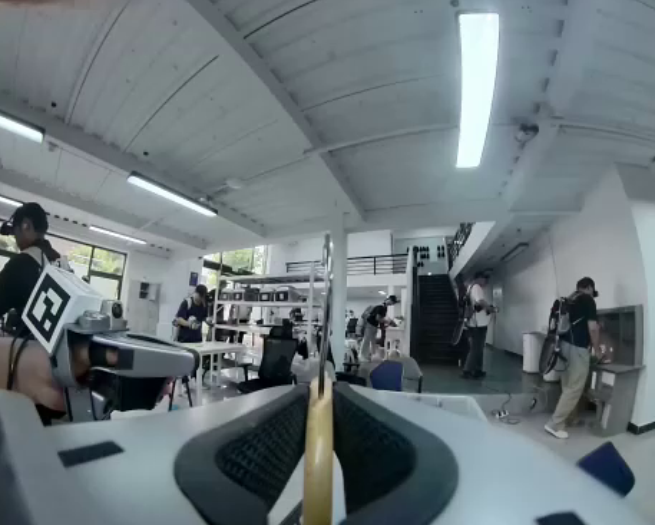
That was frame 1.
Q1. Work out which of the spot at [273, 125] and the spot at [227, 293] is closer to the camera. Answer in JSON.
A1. {"answer": "spot at [273, 125]"}

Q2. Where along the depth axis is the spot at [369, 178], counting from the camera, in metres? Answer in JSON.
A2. {"answer_m": 2.49}

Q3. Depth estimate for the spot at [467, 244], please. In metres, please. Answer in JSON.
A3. {"answer_m": 4.40}

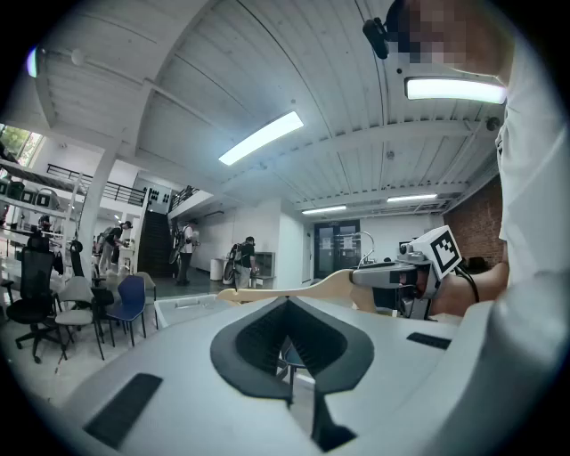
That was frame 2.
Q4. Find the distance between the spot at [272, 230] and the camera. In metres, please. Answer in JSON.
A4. {"answer_m": 3.54}

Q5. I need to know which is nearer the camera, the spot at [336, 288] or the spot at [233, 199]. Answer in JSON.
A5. {"answer": "spot at [336, 288]"}

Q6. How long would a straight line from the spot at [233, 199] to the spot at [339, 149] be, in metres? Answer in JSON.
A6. {"answer_m": 2.73}

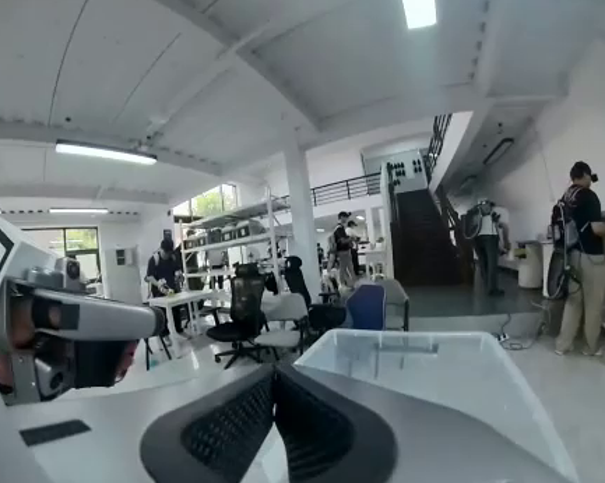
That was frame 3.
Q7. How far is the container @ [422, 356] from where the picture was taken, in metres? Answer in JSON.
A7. {"answer_m": 0.47}

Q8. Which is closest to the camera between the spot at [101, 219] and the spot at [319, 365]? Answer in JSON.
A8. {"answer": "spot at [319, 365]"}

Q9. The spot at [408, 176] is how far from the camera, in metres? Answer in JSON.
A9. {"answer_m": 8.54}

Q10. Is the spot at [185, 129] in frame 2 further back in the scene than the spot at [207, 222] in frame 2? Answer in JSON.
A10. {"answer": false}

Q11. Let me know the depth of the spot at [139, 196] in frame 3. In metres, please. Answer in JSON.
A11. {"answer_m": 3.68}

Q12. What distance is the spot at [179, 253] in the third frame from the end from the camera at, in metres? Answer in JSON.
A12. {"answer_m": 5.01}

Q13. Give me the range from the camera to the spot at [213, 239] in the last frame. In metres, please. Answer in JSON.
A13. {"answer_m": 3.05}

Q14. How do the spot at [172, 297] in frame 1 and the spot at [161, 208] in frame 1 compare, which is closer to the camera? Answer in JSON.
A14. {"answer": "spot at [161, 208] in frame 1"}

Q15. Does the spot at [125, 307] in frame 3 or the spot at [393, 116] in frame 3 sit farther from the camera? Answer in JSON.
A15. {"answer": "spot at [393, 116] in frame 3"}

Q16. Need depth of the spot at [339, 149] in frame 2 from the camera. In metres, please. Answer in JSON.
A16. {"answer_m": 1.63}

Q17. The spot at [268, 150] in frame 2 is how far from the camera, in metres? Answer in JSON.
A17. {"answer_m": 1.99}

